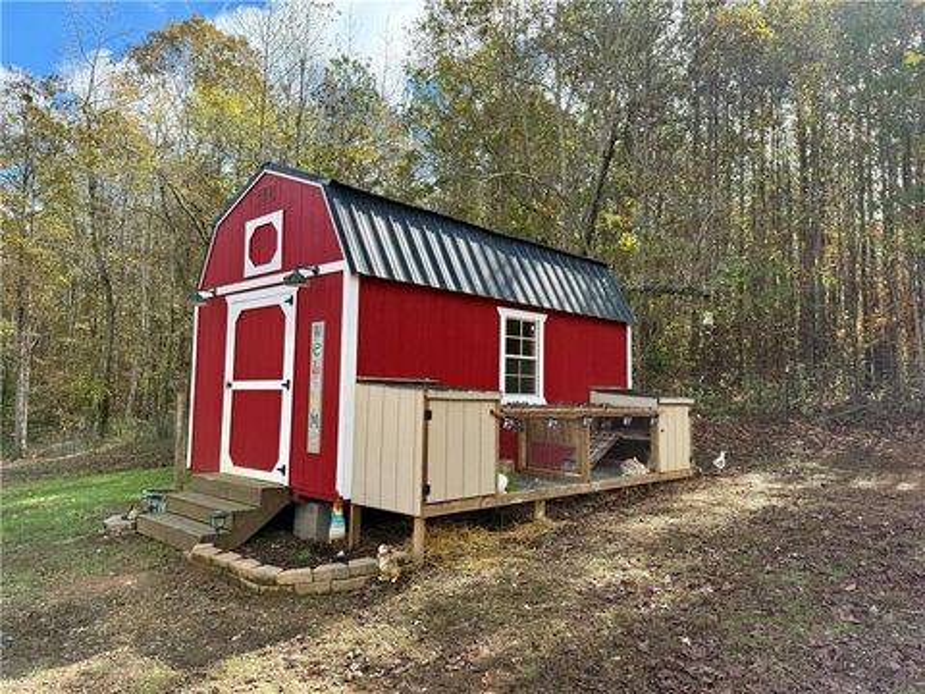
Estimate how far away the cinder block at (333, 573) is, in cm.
473.6
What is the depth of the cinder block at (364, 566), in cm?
486.3
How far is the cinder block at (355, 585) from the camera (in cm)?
471.9
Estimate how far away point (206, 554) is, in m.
5.418
